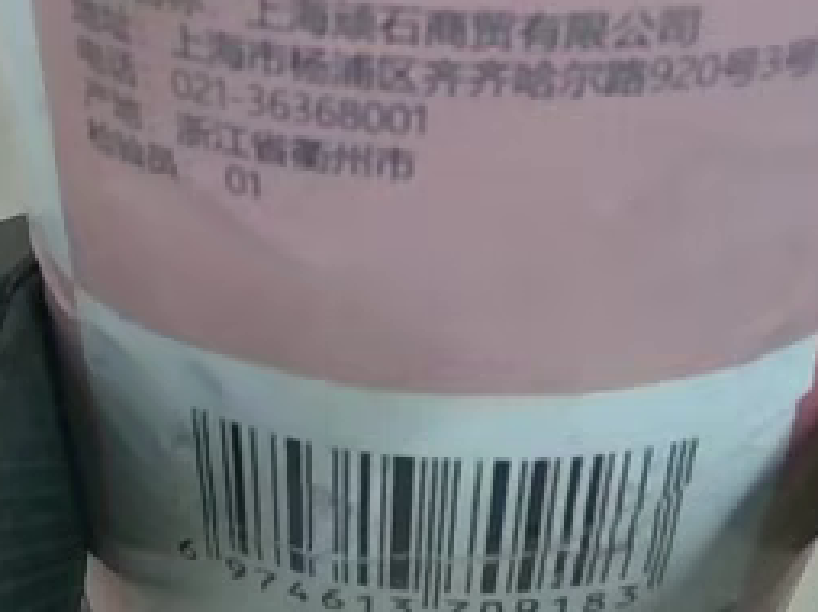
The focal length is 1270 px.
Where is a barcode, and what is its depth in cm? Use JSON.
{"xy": [436, 529], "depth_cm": 6.5}
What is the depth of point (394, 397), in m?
0.061
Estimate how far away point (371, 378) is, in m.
0.061
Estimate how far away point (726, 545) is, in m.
0.070
